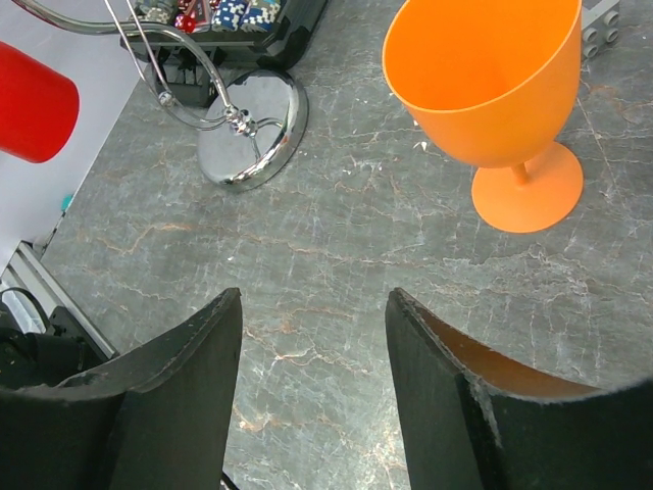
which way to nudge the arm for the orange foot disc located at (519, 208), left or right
Right.

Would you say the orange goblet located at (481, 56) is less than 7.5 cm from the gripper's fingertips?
Nope.

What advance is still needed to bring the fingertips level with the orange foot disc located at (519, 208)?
138 mm.

